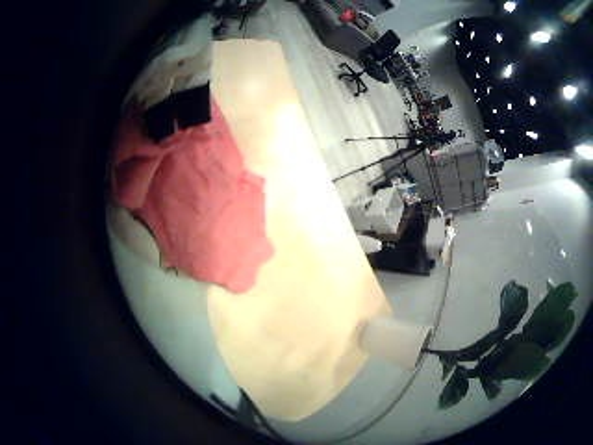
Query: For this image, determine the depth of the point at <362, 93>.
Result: 7.2 ft.
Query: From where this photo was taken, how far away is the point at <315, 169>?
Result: 1.2 ft.
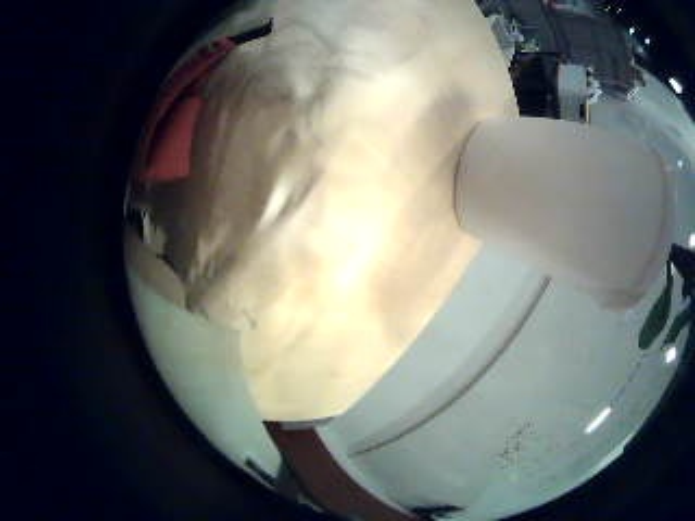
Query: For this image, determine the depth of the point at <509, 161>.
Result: 0.4 ft.
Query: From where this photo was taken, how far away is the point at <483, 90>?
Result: 0.5 ft.
